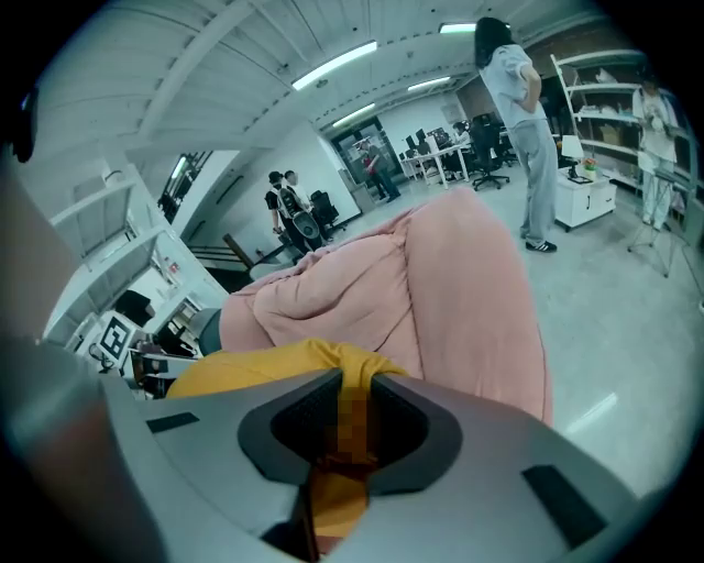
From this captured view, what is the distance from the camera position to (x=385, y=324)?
27.1cm

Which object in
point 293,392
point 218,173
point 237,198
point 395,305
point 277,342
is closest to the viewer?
point 293,392

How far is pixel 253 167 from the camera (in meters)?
3.158

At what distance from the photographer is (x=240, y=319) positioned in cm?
38.6

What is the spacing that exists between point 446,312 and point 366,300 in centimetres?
12.0

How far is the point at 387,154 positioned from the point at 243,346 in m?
6.000

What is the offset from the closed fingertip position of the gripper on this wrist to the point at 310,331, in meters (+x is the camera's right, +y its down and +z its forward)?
(-0.078, 0.037, 0.211)

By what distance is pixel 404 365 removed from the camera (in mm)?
280

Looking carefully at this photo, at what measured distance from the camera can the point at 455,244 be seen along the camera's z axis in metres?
0.180

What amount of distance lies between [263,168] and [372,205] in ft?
9.485

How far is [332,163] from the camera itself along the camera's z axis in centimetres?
338.6

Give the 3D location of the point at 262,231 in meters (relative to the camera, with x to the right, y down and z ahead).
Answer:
(-2.478, -1.489, 4.058)

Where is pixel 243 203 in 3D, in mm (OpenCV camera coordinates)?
(-2853, -2138, 3588)

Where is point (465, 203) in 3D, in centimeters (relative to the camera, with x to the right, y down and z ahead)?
(14.6, -10.7, 17.9)

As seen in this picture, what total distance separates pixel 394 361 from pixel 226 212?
17.289 feet

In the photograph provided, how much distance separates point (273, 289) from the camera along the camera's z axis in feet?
1.127

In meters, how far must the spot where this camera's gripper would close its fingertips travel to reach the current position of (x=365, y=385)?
0.021

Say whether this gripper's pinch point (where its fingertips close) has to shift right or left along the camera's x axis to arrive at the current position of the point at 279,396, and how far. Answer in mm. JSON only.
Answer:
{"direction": "left", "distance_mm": 28}

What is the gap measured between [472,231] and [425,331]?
15.4 centimetres

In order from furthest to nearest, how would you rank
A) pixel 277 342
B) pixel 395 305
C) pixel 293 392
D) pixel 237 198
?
pixel 237 198 → pixel 277 342 → pixel 395 305 → pixel 293 392

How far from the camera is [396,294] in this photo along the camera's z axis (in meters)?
0.255

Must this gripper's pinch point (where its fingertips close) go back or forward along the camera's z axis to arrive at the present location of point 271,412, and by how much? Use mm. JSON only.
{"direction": "back", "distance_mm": 53}

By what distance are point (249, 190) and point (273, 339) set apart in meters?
4.668

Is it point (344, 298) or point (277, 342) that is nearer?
point (344, 298)

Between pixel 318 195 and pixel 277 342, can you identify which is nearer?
pixel 277 342

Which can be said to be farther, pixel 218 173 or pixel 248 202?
pixel 248 202

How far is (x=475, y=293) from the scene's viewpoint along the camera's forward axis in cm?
16.2
